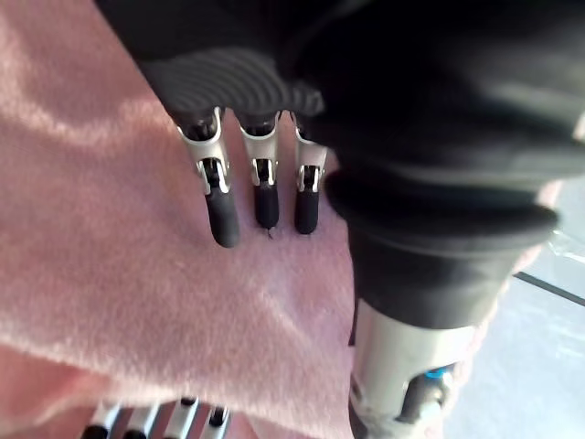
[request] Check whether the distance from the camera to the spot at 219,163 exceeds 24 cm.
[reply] No.
